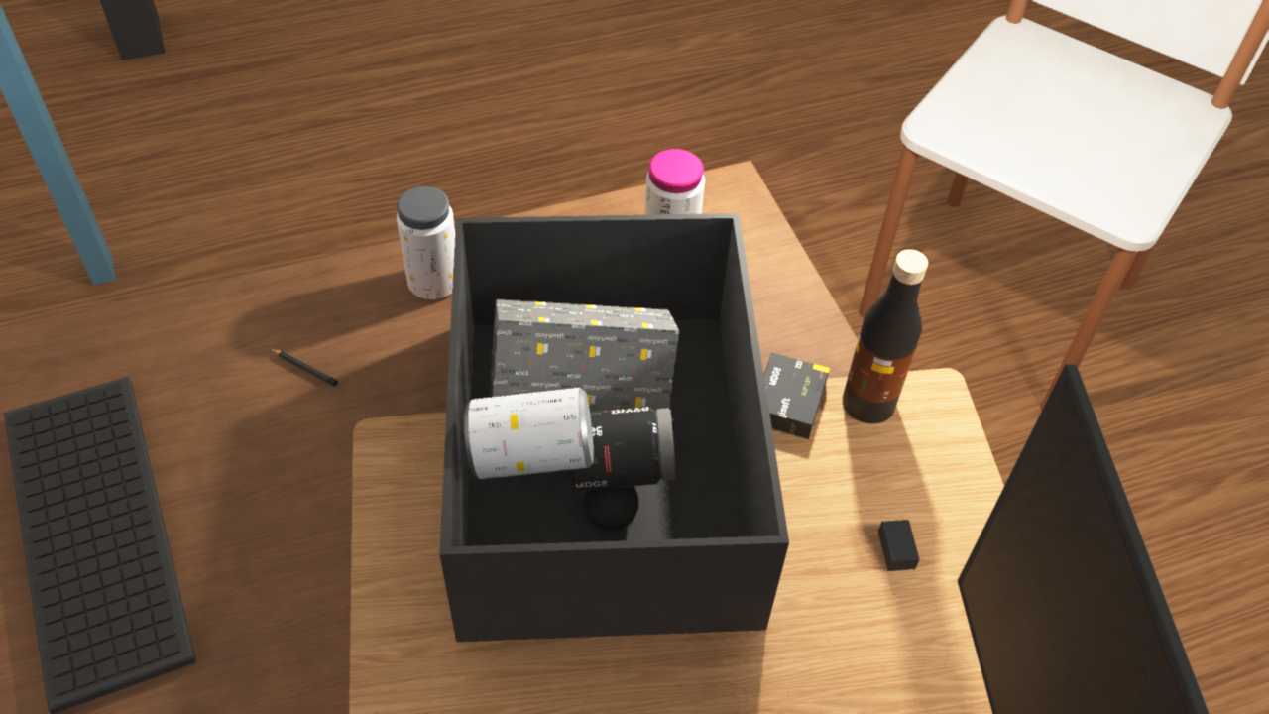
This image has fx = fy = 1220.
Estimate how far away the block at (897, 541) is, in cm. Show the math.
Actual size ≈ 5.1 cm
Edge pixels: (892, 520), (904, 570)
Size in the image = √((904 - 892)² + (570 - 520)²) = 51 px
Depth = focal length · actual size / size in the image = 1220 · 5.1 / 51 = 122.0 cm
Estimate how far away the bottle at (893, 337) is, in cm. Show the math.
Actual size ≈ 5.8 cm
Edge pixels: (861, 327), (916, 345)
Size in the image = √((916 - 861)² + (345 - 327)²) = 58 px
Depth = focal length · actual size / size in the image = 1220 · 5.8 / 58 = 122.0 cm
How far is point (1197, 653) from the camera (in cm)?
194.2
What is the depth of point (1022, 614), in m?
0.950
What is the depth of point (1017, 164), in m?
1.960
